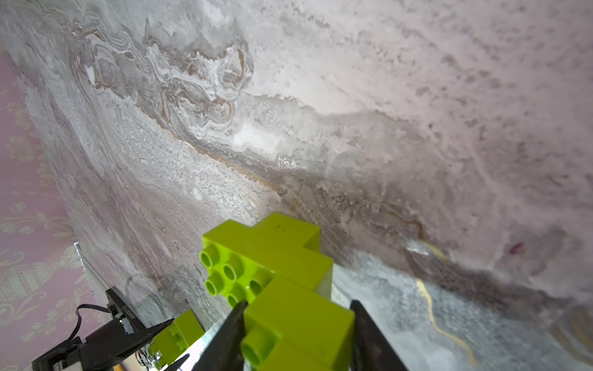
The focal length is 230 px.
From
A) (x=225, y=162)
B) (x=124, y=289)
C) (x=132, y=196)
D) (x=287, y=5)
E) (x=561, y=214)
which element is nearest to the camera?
(x=561, y=214)

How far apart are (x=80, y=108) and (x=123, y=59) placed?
0.155 metres

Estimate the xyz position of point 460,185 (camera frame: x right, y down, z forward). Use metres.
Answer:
(0.058, 0.000, 0.082)

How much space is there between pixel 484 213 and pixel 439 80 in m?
0.045

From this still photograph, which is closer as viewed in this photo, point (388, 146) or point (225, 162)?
point (388, 146)

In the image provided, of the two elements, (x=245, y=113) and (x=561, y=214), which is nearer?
(x=561, y=214)

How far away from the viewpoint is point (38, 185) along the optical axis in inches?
20.29

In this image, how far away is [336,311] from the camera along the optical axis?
7.9cm

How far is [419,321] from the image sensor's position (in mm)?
107

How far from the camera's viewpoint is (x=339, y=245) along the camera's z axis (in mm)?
119

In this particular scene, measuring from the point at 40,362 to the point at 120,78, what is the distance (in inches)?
9.93

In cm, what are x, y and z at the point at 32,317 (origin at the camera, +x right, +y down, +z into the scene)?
(-66.5, 31.1, 57.5)

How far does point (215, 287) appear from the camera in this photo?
11.5 cm

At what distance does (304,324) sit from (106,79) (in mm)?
267

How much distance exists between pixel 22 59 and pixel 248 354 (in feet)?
1.845

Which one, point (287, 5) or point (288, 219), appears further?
point (288, 219)

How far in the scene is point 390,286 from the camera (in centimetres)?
10.9

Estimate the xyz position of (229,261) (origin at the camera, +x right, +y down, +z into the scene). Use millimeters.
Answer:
(-31, 33, 107)

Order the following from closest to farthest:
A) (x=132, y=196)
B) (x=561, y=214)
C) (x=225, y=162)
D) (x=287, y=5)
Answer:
(x=561, y=214) → (x=287, y=5) → (x=225, y=162) → (x=132, y=196)

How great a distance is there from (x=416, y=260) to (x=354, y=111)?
0.064 metres

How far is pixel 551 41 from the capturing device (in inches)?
2.39

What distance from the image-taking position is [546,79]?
2.48 inches

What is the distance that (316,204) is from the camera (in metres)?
0.120
